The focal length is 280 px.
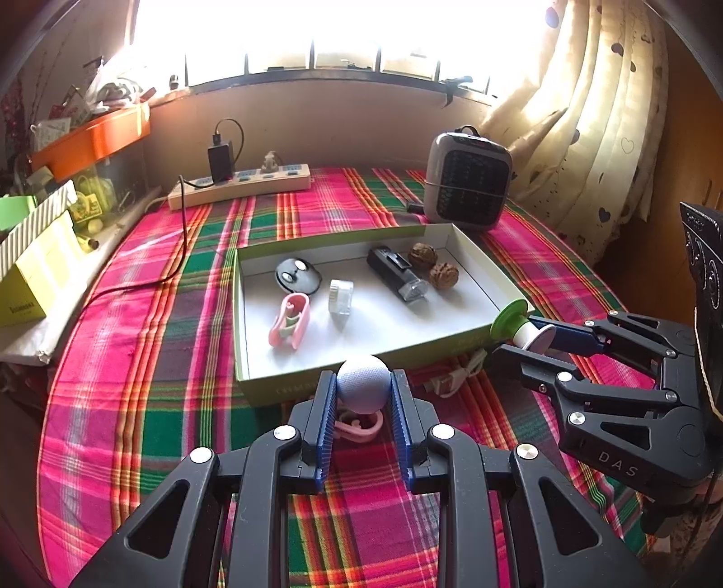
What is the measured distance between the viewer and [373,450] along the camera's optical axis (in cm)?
16.0

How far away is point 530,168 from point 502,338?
2.120ft

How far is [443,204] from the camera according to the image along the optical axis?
0.338 metres

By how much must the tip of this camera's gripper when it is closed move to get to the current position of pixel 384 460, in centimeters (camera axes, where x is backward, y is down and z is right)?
(-2.6, 6.1, 1.5)

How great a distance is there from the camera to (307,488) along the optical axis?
6.6 cm

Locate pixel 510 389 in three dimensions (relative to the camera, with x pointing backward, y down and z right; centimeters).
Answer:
(-19.7, 6.6, 12.1)

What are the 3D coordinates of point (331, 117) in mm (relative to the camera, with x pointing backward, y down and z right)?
(-488, -401, -62)

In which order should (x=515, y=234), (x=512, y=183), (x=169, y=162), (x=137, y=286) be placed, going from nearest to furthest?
(x=137, y=286) < (x=515, y=234) < (x=169, y=162) < (x=512, y=183)

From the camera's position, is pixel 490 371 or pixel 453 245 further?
pixel 453 245

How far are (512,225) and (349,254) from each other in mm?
312

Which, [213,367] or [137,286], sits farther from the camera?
[137,286]

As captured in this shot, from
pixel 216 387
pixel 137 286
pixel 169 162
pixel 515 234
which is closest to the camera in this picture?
pixel 216 387

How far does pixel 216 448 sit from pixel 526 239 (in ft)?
1.570

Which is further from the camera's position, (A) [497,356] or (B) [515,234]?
(B) [515,234]

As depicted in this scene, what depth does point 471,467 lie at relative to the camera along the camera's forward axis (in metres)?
0.061

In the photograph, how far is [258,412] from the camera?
0.561 feet

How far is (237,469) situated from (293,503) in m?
0.096

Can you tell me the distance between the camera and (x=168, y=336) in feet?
0.671

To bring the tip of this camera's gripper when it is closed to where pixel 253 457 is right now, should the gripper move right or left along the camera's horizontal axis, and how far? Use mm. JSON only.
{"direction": "left", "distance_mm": 30}

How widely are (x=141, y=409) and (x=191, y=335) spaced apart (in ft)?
0.263

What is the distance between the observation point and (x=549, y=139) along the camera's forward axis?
1.574 feet

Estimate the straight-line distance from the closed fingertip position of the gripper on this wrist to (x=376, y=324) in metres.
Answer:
0.104

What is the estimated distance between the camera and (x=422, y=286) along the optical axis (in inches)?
9.79

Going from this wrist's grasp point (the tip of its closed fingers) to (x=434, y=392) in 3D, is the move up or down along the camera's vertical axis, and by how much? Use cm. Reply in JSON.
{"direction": "down", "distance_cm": 2.7}

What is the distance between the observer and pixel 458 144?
28.7 cm

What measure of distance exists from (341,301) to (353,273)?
0.209 feet

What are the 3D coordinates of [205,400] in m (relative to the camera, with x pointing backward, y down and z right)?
(-0.171, 0.067, -0.113)
